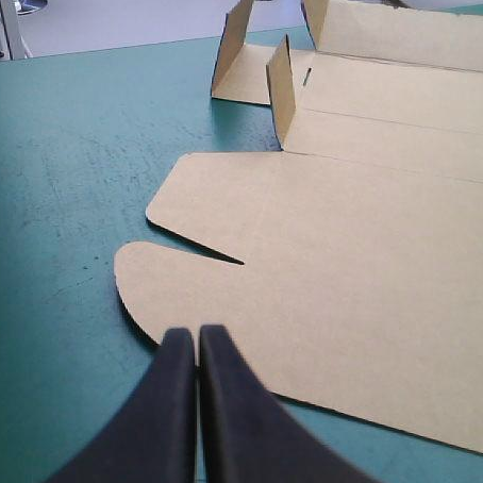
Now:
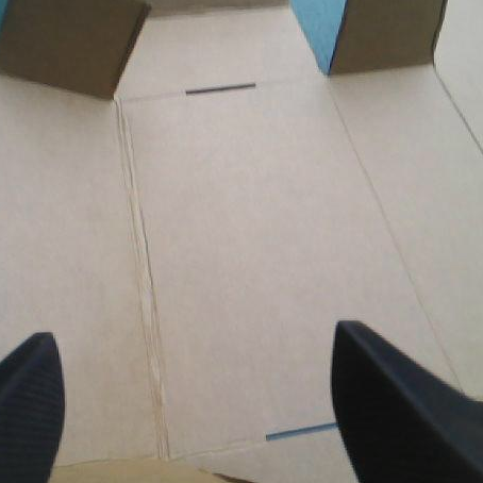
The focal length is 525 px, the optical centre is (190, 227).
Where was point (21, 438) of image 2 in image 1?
on the gripper
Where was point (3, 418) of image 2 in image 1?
on the gripper
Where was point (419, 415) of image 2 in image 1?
on the gripper
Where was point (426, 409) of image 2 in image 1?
on the gripper
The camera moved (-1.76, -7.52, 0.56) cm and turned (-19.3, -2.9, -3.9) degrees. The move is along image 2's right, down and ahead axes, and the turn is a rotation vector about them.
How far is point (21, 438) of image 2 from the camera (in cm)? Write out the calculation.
Match in image 1: it moves with the camera, so can't triangulate
Estimated depth ≈ 9.5 cm
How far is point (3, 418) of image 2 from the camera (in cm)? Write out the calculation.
Match in image 1: it moves with the camera, so can't triangulate
Estimated depth ≈ 8.7 cm
